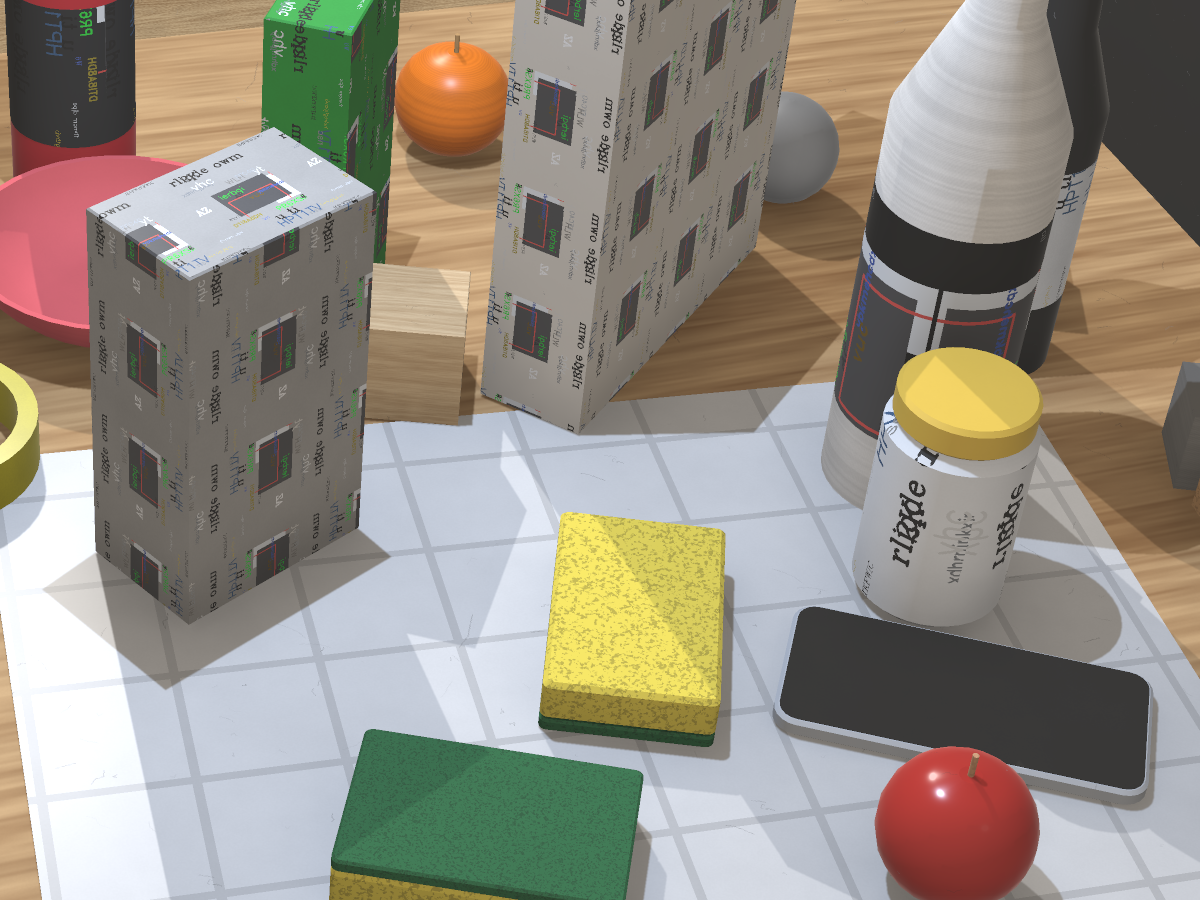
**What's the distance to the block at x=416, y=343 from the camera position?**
115.2 centimeters

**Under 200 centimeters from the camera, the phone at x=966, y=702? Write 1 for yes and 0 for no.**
1

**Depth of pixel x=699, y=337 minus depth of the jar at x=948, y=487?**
20.2 centimeters

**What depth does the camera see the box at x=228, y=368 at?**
99.8 centimeters

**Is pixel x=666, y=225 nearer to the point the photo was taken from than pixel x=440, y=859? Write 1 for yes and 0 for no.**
0

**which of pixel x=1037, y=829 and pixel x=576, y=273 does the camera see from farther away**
pixel x=576, y=273

